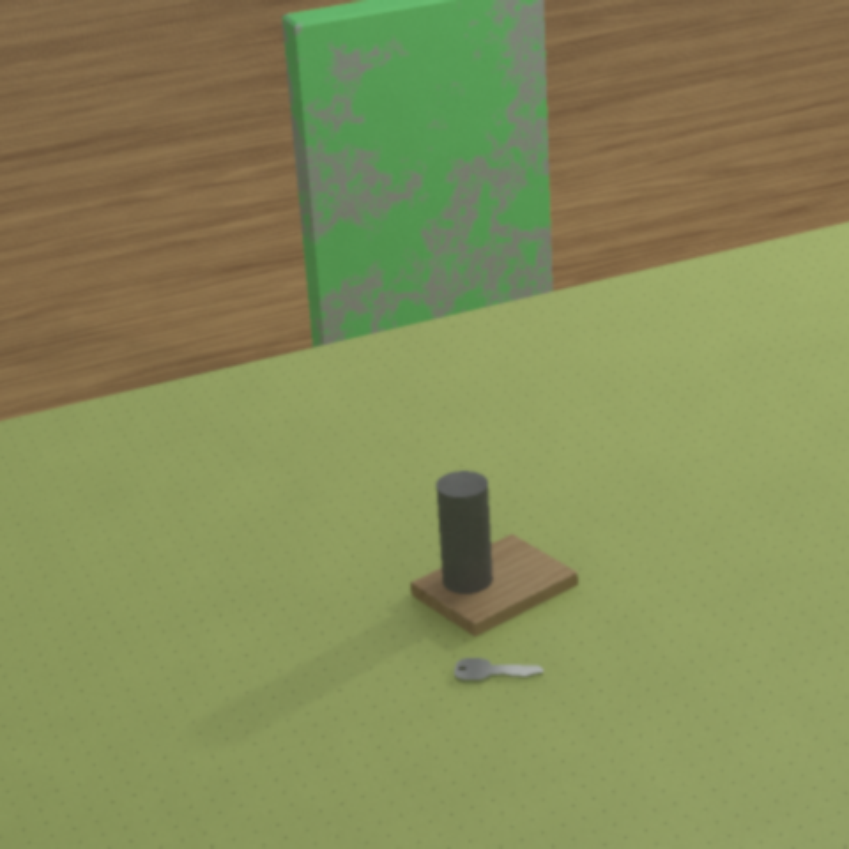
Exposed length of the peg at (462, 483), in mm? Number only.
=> 61
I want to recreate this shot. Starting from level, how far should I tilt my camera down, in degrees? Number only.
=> 28
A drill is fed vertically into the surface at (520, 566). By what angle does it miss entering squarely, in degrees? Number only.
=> 0
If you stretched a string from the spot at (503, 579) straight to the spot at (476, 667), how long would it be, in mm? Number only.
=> 76
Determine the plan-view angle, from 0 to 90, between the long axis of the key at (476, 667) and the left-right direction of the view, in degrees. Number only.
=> 8
